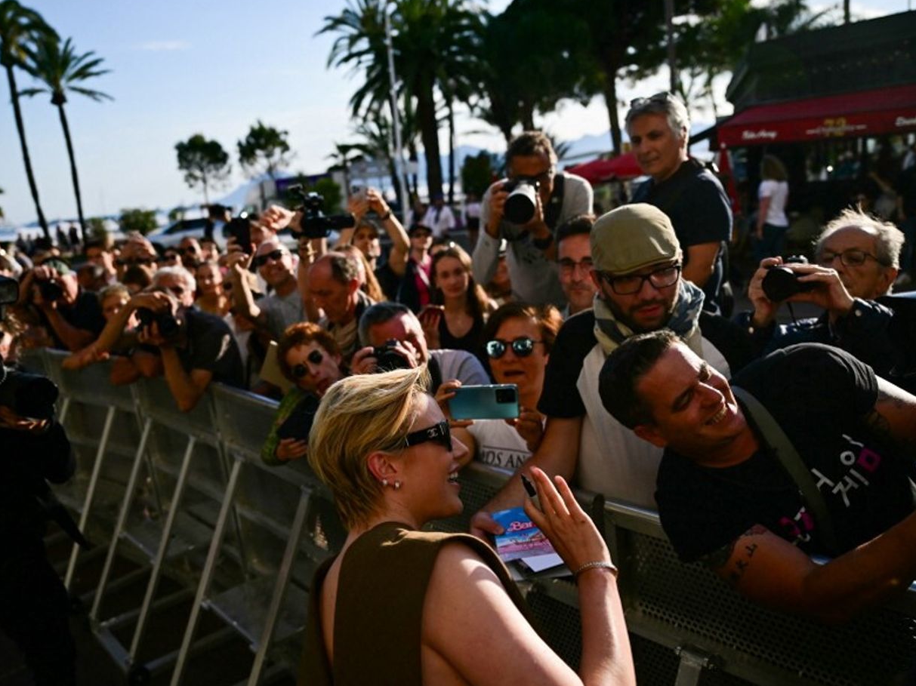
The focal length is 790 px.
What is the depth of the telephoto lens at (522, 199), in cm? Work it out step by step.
Opposite edges: (520, 180), (520, 225)
Real span: about 21.7 cm
Apparent span = 225 - 180 = 45 px
Distance = focal length * real span / apparent span = 790 * 21.7 / 45 = 381.0 cm
